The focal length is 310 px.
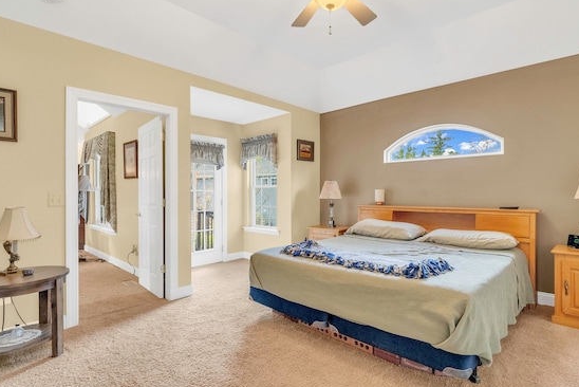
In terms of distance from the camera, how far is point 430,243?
11.0 feet

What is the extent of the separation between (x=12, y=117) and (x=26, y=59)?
503 mm

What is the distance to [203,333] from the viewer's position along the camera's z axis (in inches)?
105

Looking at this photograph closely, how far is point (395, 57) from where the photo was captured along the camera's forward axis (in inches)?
150

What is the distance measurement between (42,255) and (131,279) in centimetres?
184

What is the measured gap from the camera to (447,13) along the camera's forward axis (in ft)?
9.90

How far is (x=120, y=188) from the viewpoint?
5.03 metres

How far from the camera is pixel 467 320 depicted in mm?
1664

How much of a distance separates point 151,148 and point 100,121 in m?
2.77

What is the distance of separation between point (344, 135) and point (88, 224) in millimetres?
5496

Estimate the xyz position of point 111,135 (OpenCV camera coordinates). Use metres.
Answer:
(-2.91, -0.95, 5.23)

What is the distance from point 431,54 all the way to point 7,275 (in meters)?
4.50

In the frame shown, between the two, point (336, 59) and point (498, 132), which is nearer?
point (498, 132)

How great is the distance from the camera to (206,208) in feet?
17.9

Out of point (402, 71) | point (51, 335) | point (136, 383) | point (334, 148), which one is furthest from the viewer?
point (334, 148)

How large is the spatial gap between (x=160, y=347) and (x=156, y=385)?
0.53m

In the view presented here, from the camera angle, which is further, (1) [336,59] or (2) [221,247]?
(2) [221,247]

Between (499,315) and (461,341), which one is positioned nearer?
(461,341)

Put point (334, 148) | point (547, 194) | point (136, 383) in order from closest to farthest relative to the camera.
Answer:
point (136, 383) < point (547, 194) < point (334, 148)

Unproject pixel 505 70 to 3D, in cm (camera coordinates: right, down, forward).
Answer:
(245, -139, 334)

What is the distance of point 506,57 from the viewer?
323cm

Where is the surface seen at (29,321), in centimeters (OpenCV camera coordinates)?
(-216, 107, 268)

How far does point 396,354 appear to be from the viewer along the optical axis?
2.04m
